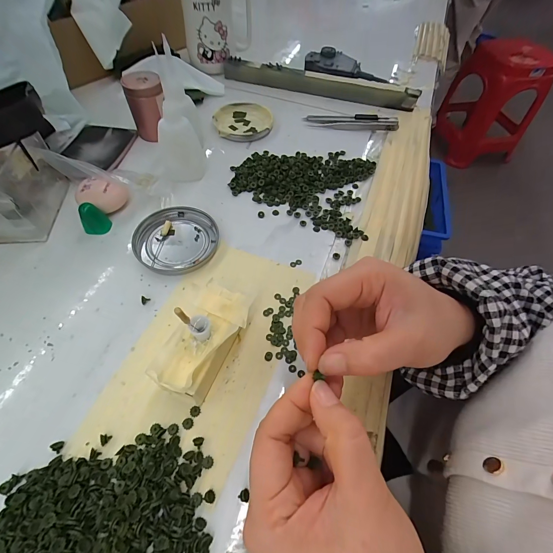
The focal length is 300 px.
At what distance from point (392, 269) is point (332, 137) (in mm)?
308

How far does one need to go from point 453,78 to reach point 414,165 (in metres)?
1.629

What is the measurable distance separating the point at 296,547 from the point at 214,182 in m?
0.325

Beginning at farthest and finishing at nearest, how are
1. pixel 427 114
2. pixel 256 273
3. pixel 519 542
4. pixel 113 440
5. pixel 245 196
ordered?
pixel 427 114
pixel 245 196
pixel 256 273
pixel 113 440
pixel 519 542

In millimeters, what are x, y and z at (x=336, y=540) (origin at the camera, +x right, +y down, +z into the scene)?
(25, 111, 127)

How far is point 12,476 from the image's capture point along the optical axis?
18.9 cm

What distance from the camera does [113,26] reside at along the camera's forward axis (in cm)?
42.2

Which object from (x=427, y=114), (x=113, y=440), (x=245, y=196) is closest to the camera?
(x=113, y=440)

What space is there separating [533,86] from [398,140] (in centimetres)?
158.2

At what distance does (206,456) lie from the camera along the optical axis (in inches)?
7.86

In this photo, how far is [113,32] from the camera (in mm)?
425

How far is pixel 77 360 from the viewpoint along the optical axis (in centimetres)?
23.2

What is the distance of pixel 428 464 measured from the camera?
0.250 m

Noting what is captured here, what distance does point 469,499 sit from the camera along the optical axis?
0.624 ft

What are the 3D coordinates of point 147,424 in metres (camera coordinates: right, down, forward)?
(-0.090, 0.103, 0.210)

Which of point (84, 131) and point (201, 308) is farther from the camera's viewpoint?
point (84, 131)

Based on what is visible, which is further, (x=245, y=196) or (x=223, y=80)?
(x=223, y=80)

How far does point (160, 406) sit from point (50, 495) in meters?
0.073

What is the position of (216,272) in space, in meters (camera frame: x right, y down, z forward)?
(-0.056, -0.003, 0.280)

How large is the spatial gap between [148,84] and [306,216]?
0.230 meters

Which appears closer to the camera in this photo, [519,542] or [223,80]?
[519,542]

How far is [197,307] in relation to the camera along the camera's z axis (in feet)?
0.739

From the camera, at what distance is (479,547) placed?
6.77 inches
